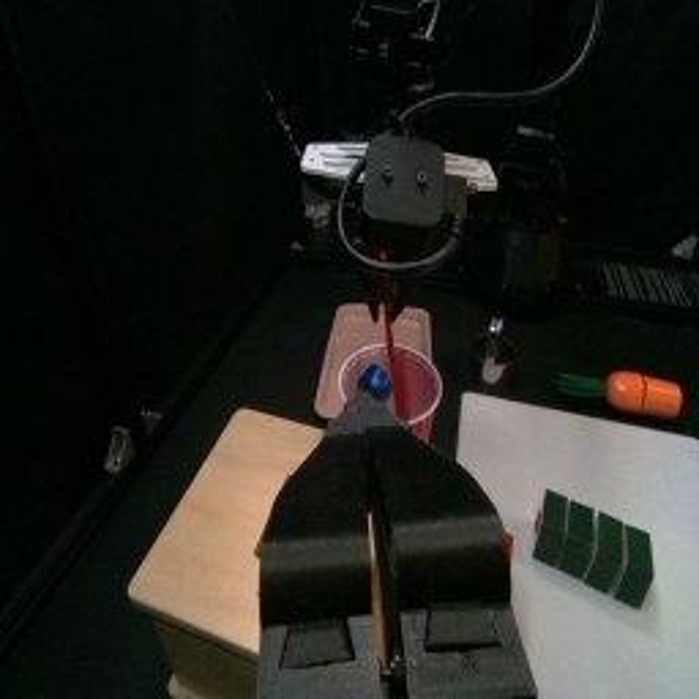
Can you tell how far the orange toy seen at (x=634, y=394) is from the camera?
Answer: It's 54.5 cm away.
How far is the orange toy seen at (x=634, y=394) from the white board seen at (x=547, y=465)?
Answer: Around 15.7 cm.
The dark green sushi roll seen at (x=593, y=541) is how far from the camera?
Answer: Roughly 38.8 cm.
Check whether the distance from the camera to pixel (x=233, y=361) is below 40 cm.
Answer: no
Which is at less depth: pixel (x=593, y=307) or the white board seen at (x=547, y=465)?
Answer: The white board seen at (x=547, y=465) is nearer the lens.
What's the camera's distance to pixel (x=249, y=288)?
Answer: 77.8 cm or so.
